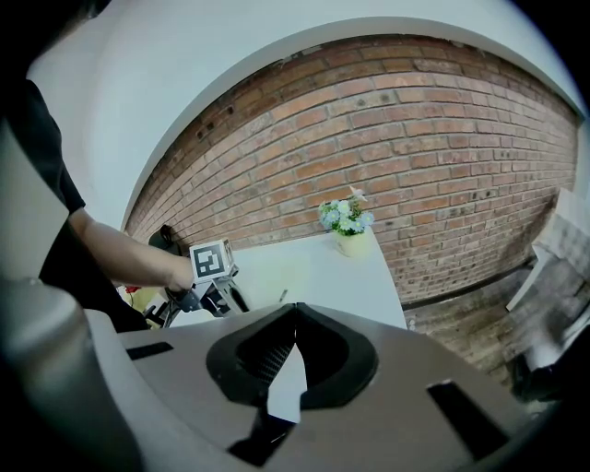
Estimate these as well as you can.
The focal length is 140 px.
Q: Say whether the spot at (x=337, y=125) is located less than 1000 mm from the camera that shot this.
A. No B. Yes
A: B
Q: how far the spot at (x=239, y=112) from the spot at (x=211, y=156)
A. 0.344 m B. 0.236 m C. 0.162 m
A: B
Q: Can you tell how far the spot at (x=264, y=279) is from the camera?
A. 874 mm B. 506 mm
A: B
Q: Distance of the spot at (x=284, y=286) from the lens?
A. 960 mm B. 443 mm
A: B
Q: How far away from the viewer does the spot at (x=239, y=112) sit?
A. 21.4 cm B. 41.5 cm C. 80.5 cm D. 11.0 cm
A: B
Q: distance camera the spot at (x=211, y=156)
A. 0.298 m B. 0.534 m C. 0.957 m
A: B
